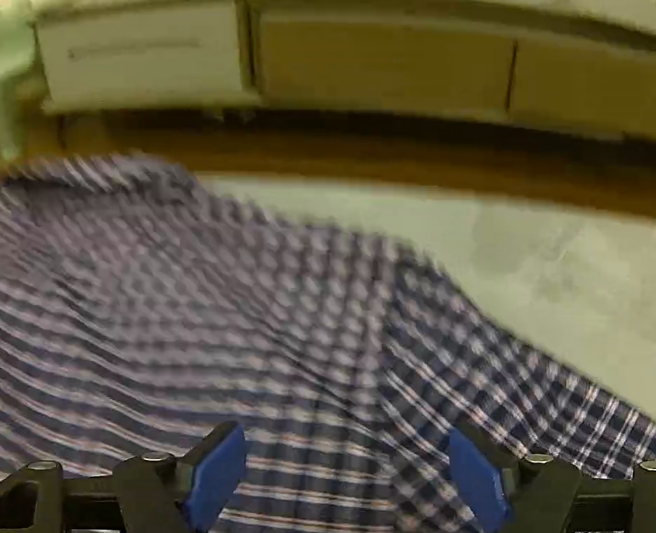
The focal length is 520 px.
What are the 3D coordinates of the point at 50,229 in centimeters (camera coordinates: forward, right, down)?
(29.1, -17.0, -2.6)

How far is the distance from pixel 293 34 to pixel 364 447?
3.676ft

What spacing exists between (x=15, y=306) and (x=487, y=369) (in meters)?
0.233

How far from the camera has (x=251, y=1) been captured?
1.105 meters

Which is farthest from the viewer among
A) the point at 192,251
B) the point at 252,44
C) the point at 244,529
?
the point at 252,44

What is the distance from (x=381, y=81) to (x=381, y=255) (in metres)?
1.009

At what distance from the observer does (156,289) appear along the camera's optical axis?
0.813 feet

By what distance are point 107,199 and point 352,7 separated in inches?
37.64

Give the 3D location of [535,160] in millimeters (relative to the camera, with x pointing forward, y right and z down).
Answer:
(1325, 553, -297)

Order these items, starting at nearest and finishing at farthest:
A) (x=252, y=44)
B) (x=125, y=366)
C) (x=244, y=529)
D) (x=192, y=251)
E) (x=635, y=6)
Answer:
(x=244, y=529), (x=125, y=366), (x=192, y=251), (x=635, y=6), (x=252, y=44)

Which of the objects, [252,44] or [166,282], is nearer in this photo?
[166,282]

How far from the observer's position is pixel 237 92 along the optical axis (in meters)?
1.259

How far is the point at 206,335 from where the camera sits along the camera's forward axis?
22.5cm

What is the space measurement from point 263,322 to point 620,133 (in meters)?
1.217

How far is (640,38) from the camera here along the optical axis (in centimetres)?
99.4

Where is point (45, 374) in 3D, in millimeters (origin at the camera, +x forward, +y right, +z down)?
(210, -129, 45)

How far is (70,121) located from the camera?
1.538 m

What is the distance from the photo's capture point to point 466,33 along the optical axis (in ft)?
3.476

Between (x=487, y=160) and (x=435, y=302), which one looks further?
(x=487, y=160)

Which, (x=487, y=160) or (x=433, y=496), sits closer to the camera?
(x=433, y=496)

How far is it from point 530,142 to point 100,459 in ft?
4.697

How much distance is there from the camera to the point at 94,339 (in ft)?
0.742

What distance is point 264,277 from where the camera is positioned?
254 mm
